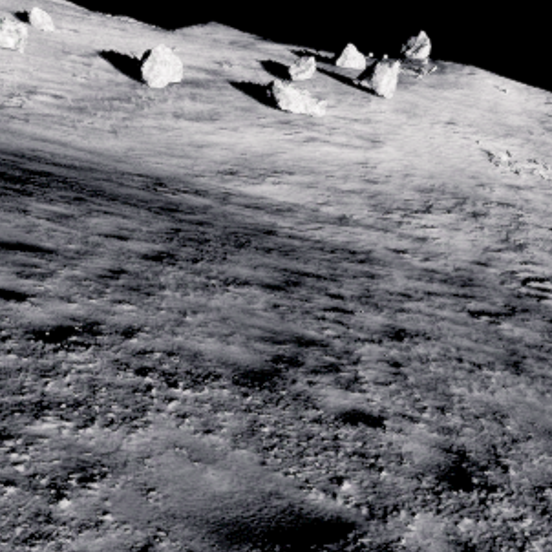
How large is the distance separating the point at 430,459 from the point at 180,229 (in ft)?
26.2

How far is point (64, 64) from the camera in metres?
30.8

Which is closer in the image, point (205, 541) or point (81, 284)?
point (205, 541)

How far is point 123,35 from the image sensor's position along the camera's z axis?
135 ft

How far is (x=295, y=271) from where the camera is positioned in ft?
39.5

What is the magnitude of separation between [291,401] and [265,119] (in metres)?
28.2

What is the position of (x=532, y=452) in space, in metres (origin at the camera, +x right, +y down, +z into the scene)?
(2.83, 2.01, 7.02)

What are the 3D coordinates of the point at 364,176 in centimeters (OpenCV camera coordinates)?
(377, -440, 2781)

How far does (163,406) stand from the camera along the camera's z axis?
16.4ft

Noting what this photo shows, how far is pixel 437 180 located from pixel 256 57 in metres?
20.9

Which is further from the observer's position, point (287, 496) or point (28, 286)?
point (28, 286)

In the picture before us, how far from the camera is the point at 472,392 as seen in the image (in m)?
8.38

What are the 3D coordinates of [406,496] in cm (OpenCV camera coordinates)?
(107, 186, 503)

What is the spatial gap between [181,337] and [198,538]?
337 centimetres

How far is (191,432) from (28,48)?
32698 mm

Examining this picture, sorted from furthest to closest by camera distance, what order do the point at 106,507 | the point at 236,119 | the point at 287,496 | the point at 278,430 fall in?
the point at 236,119 > the point at 278,430 > the point at 287,496 > the point at 106,507

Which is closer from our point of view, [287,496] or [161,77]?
[287,496]

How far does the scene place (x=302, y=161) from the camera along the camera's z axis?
90.2 ft

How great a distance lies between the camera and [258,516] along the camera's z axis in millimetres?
4007

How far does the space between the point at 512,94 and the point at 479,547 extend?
66.0m

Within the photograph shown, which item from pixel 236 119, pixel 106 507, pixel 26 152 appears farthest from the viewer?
pixel 236 119

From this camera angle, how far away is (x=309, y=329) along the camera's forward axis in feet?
28.3

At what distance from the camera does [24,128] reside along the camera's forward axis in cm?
2094
